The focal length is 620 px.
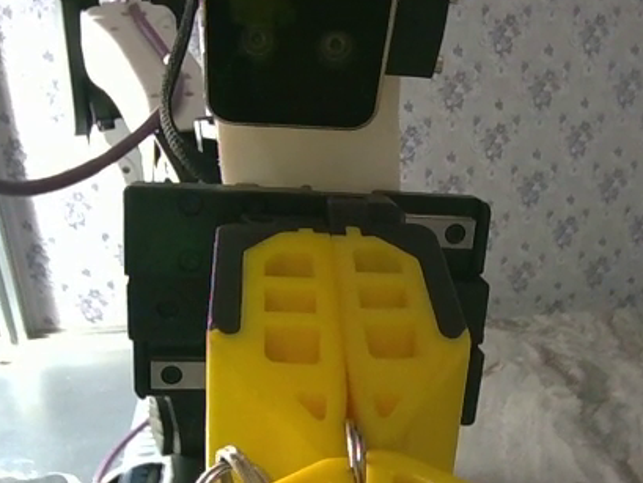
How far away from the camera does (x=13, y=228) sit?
0.743m

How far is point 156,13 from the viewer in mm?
452

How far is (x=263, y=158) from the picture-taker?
0.167 m

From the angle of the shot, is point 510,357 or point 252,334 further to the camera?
point 510,357

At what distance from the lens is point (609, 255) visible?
0.857 m

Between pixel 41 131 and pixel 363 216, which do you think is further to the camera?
pixel 41 131

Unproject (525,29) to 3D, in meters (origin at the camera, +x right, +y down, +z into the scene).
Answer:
(0.245, -0.254, 0.725)

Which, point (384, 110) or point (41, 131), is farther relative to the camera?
point (41, 131)

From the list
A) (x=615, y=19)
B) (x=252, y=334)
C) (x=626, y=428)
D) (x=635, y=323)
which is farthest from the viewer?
(x=635, y=323)

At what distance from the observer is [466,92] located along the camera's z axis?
29.33 inches

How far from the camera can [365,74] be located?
149 millimetres

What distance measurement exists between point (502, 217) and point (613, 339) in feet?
0.685

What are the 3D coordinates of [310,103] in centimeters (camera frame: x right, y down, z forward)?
(-0.3, -3.4, 15.4)

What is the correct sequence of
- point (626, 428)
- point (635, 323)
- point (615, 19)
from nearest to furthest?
point (626, 428)
point (615, 19)
point (635, 323)

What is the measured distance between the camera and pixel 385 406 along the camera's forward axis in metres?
0.105

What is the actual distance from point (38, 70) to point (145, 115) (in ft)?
1.292

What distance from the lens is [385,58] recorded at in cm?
14.7

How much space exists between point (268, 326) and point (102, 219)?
27.18 inches

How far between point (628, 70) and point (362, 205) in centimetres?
74.1

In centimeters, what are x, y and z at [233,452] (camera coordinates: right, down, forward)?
(-1.5, 3.7, 10.8)

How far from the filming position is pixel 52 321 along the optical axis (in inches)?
31.46

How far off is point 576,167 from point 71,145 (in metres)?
0.630

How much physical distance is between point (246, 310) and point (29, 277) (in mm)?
739
